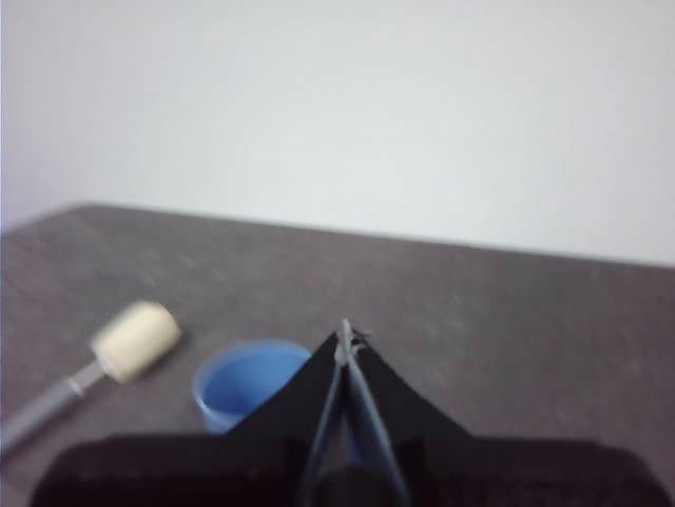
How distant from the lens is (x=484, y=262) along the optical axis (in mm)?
709

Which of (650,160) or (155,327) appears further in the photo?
(650,160)

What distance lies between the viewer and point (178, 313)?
601mm

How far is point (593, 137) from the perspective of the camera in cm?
64.1

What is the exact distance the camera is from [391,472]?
7.6 cm

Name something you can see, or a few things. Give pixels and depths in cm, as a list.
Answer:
- cup (248,383): 38.3 cm
- brush (107,363): 49.0 cm

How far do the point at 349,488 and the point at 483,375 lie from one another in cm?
42.8

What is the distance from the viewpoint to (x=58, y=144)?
95.7 centimetres

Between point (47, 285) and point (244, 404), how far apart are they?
1.464ft

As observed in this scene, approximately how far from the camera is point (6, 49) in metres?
0.897

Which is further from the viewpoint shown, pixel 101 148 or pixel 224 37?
pixel 101 148

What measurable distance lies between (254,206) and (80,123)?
38.0 cm

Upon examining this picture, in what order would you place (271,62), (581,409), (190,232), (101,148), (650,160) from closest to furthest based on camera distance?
(581,409)
(650,160)
(271,62)
(190,232)
(101,148)

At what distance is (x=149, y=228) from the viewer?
2.846 ft

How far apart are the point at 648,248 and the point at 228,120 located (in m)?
0.684

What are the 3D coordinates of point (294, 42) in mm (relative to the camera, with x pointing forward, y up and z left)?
(722, 316, 77)

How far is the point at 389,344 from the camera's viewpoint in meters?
0.530

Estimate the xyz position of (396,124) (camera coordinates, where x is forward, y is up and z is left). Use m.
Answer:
(0.725, 0.195, -0.076)
